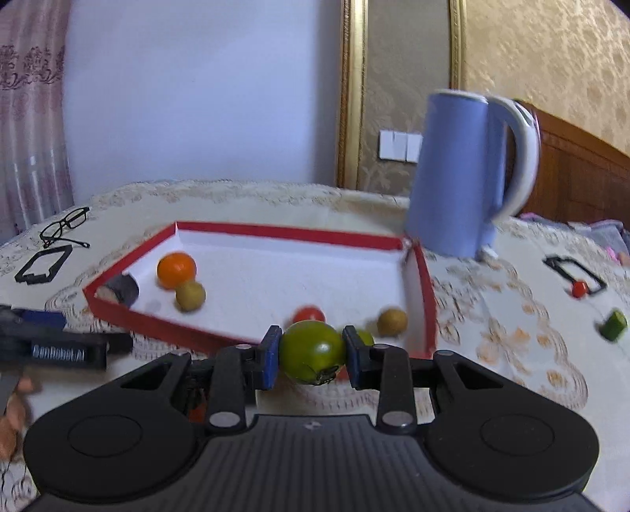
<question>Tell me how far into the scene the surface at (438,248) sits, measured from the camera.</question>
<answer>That's 38.7 cm.</answer>
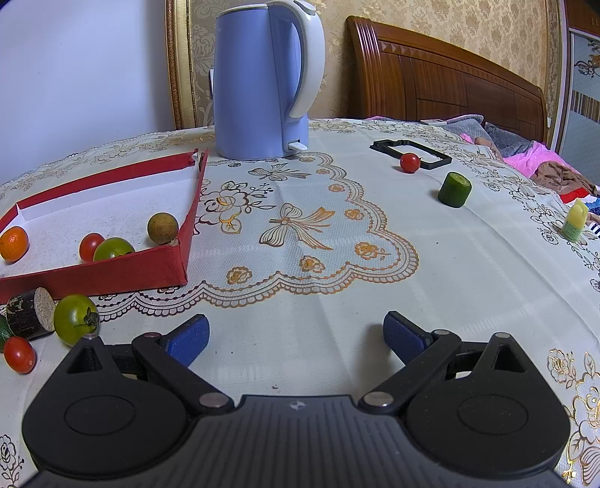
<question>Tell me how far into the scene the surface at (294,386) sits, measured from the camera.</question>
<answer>That's 12.7 cm.</answer>
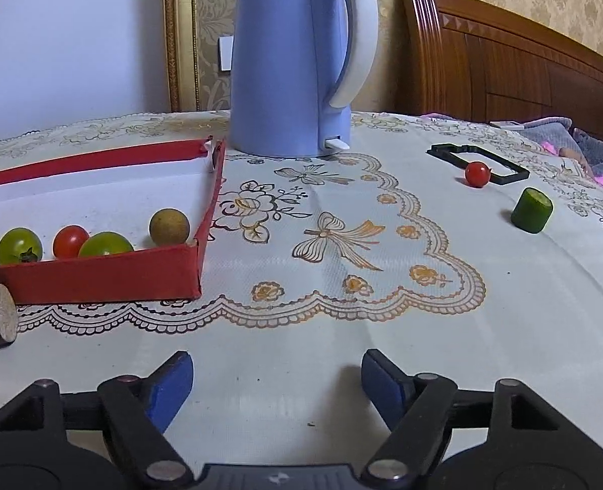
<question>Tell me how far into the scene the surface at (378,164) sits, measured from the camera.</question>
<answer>That's 40.2 cm.</answer>
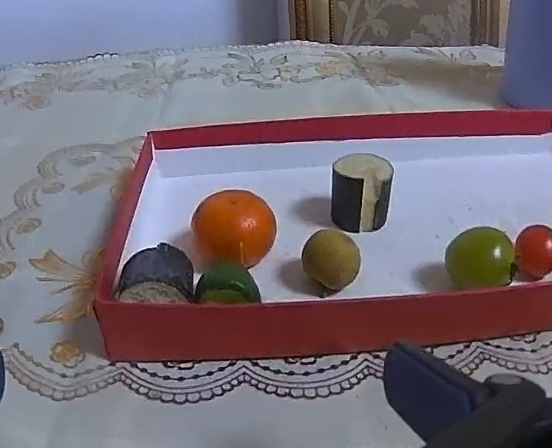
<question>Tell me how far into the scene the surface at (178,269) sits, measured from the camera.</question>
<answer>That's 24.6 cm.</answer>
